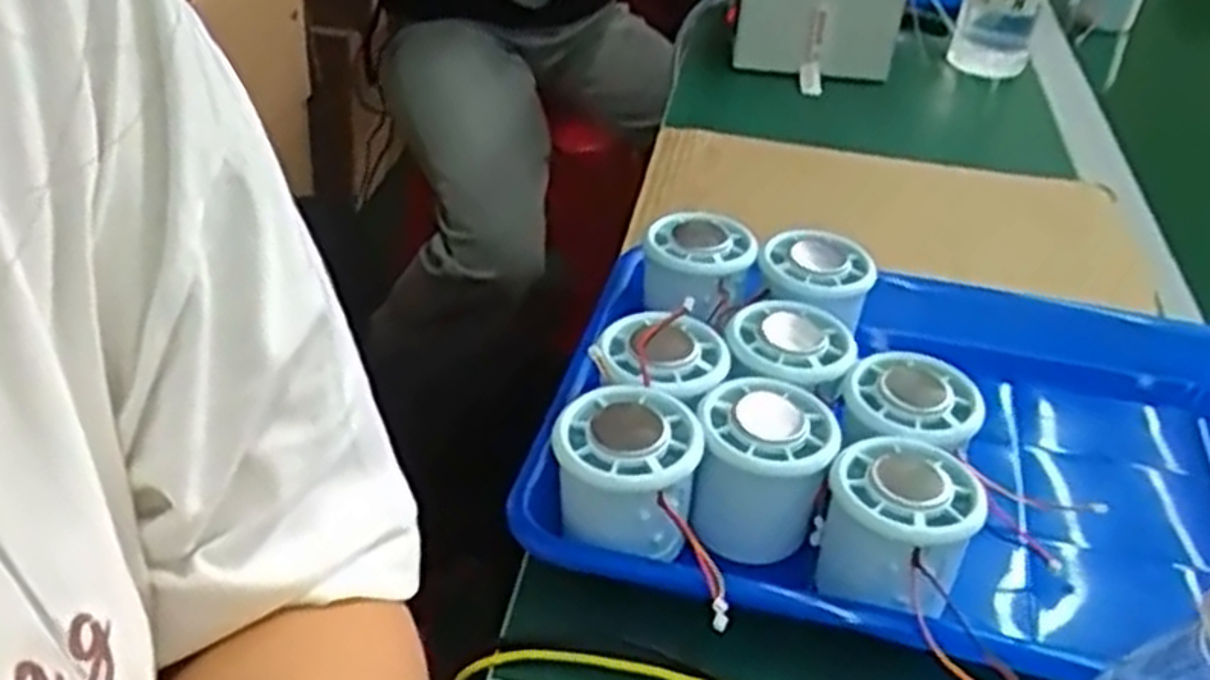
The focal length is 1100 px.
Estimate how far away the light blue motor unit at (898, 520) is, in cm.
41.8
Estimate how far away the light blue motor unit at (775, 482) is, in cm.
44.5
